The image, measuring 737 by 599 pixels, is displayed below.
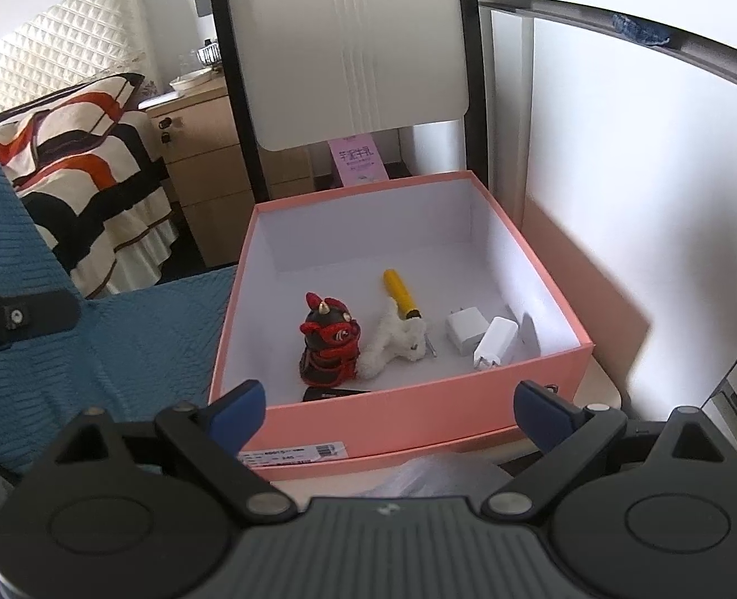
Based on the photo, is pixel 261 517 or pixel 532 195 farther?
pixel 532 195

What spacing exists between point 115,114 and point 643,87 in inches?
48.47

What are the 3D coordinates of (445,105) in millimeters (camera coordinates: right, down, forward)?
(101, -259, 503)

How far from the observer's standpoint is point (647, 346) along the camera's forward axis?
0.324 metres

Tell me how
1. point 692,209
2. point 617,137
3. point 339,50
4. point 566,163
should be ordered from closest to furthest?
point 692,209 < point 617,137 < point 566,163 < point 339,50

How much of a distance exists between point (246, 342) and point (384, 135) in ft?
4.132

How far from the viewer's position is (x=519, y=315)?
44.3 cm

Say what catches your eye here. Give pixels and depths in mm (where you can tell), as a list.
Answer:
- open pink box (429, 410): 296 mm
- white plush toy (395, 343): 428 mm
- white wall panel (662, 210): 267 mm
- black stick (335, 393)
- red-and-black figurine (330, 340): 396 mm

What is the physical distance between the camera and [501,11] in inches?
15.60

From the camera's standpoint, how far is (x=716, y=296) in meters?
0.227

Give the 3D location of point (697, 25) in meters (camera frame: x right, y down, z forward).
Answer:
(0.218, -0.184, 0.161)

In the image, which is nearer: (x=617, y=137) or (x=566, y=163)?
(x=617, y=137)

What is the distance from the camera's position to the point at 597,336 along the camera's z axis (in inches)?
16.17

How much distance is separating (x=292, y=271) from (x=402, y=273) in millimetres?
162

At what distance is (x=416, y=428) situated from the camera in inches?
12.33

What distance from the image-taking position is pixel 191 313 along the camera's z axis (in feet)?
1.835

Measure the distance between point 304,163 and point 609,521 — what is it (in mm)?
1129

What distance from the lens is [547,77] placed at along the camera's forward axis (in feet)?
1.185
